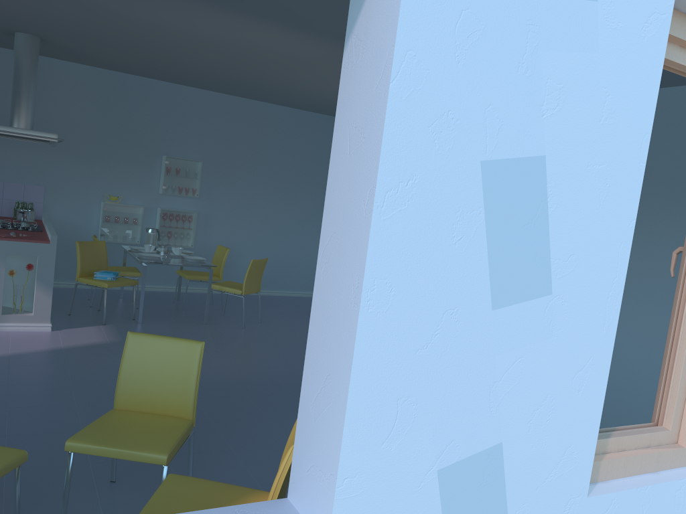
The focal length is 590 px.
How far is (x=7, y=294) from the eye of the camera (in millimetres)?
5071

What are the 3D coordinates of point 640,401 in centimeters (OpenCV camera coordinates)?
(202, 99, 404)

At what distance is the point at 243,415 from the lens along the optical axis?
12.0 feet

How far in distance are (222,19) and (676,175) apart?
330 cm

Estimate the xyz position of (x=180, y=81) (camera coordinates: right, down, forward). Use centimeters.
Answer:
(-188, -202, 686)

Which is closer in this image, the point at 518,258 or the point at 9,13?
the point at 518,258

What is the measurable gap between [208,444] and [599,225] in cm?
248

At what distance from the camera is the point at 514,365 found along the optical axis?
134 cm

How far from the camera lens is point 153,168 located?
278 inches

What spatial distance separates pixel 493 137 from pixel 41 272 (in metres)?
4.60

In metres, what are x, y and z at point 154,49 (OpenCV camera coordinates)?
(-1.68, -1.85, 5.30)

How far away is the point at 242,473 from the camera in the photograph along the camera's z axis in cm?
292

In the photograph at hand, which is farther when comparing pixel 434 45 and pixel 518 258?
pixel 518 258

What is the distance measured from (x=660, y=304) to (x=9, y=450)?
12.7ft

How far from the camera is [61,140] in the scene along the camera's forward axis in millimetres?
5251

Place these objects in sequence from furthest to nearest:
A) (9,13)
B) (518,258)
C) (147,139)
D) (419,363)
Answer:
(147,139), (9,13), (518,258), (419,363)

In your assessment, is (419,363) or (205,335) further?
(205,335)

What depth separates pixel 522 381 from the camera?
136cm

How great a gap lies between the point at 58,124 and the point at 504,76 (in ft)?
21.1

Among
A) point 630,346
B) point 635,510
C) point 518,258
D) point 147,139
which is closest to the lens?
point 518,258

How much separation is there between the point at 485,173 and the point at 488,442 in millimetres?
599

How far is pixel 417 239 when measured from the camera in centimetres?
116

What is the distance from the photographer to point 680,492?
5.71 ft
